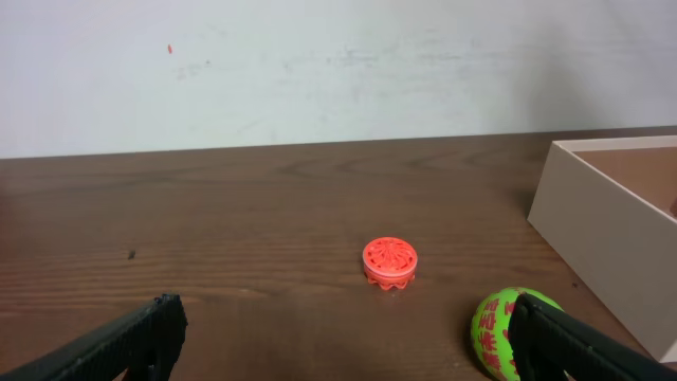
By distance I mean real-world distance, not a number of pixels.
What distance separates the spot at pixel (10, 64) from the spot at pixel (451, 131)? A rough figure will do. -> approx. 0.72 m
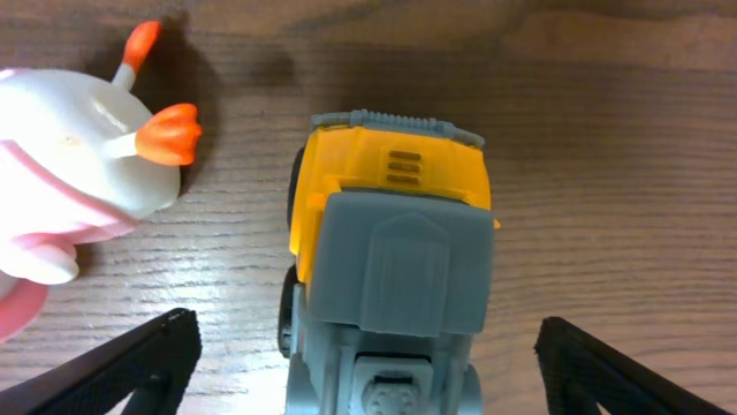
What distance separates the spot at pixel (328, 234) from the spot at pixel (249, 53)? A rough figure will do. -> approx. 0.09 m
